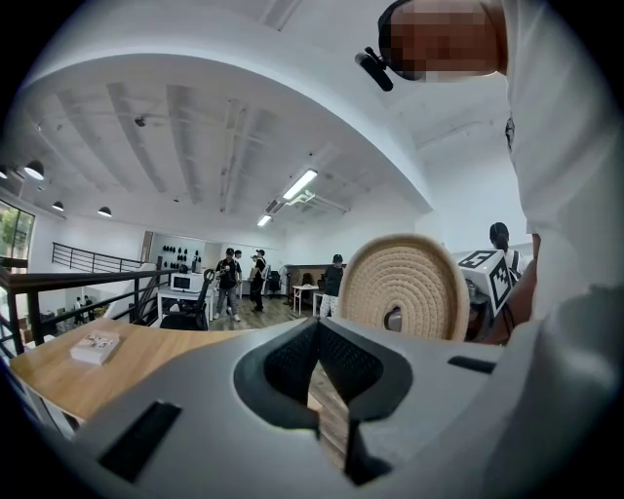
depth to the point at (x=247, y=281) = 18 ft
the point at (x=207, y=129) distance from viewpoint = 6 ft
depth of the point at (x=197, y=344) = 2 ft
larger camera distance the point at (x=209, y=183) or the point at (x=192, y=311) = the point at (x=209, y=183)
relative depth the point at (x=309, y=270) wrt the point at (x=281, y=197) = 5 ft
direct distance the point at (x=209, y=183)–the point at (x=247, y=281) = 12 ft
